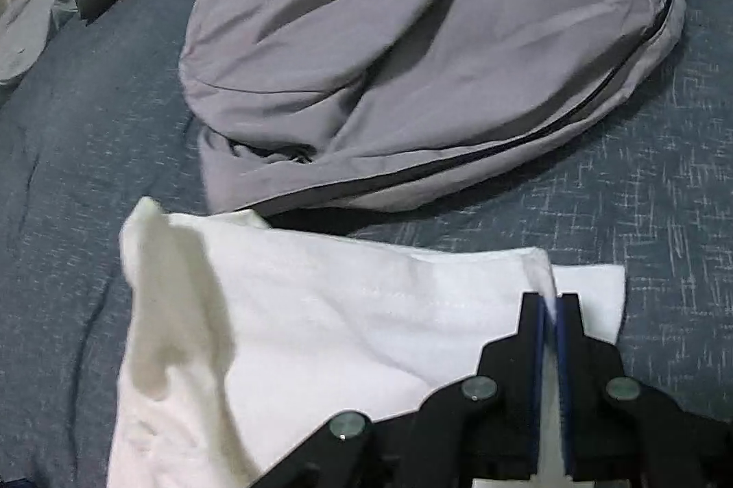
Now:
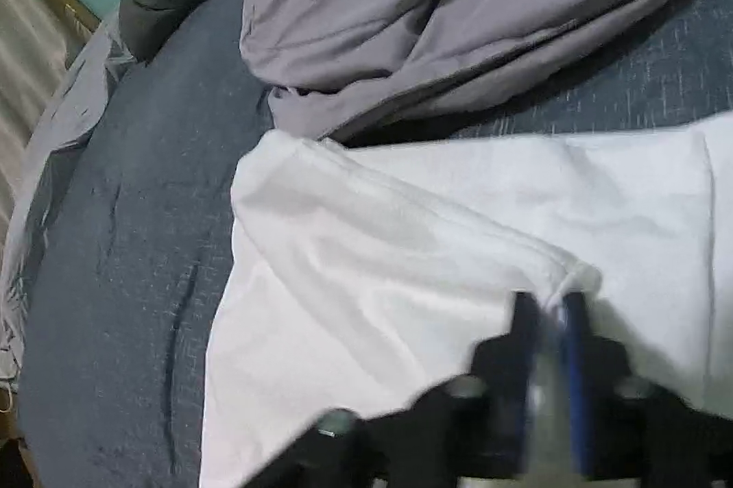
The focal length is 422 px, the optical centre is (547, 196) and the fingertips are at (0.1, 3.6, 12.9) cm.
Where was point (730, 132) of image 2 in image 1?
[608, 280]
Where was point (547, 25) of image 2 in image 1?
[464, 142]
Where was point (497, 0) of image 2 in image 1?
[425, 99]
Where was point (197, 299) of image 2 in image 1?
[107, 317]
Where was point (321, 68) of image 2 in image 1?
[251, 125]
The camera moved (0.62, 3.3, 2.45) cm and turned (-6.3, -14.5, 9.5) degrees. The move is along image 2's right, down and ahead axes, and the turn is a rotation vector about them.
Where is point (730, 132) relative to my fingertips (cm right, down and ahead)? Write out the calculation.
Same point in image 1: (608, 280)
Lens distortion: too large to triangulate
Depth by eye ≈ 14.5 cm
Right of the camera ≈ 6.8 cm
Down from the camera ≈ -2.4 cm
From the fingertips = (right, down, depth) - fingertips = (6.8, -2.4, 14.5) - (0.1, 3.6, 12.9) = (6.7, -6.0, 1.6) cm
If I closed now, would that point be between the fingertips? no
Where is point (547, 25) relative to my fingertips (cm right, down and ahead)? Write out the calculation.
Same point in image 1: (464, 142)
Lens distortion: too large to triangulate
Depth by eye ≈ 18.8 cm
Right of the camera ≈ 0.0 cm
Down from the camera ≈ -8.1 cm
From the fingertips = (right, down, depth) - fingertips = (0.0, -8.1, 18.8) - (0.1, 3.6, 12.9) = (-0.1, -11.7, 5.9) cm
If I closed now, would that point be between the fingertips? no
